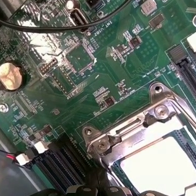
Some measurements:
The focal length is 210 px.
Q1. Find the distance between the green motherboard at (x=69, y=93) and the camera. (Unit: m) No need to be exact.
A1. 0.15 m

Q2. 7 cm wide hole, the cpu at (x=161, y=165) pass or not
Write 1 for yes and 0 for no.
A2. 1

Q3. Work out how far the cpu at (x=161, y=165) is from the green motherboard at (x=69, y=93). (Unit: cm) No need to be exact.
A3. 8 cm

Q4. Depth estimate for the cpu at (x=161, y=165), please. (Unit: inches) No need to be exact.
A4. 6 in

